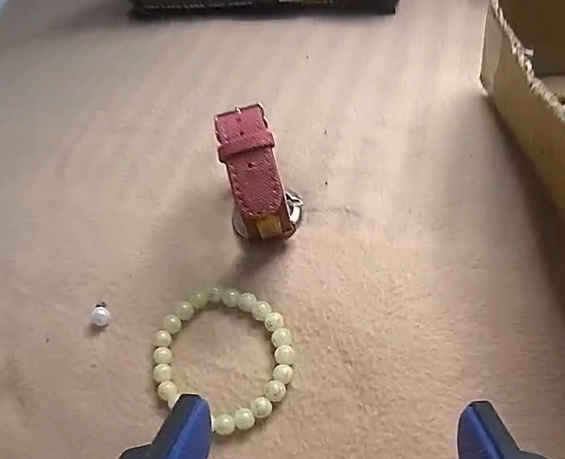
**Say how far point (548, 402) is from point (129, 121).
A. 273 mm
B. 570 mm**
A.

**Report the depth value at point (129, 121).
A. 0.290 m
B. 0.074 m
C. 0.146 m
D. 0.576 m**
A.

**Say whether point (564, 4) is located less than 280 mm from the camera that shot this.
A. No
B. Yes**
B.

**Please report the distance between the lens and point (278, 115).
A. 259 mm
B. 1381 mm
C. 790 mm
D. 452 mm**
A.

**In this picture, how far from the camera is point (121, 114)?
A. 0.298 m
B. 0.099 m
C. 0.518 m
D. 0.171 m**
A.

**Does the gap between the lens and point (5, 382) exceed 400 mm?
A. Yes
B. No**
B.

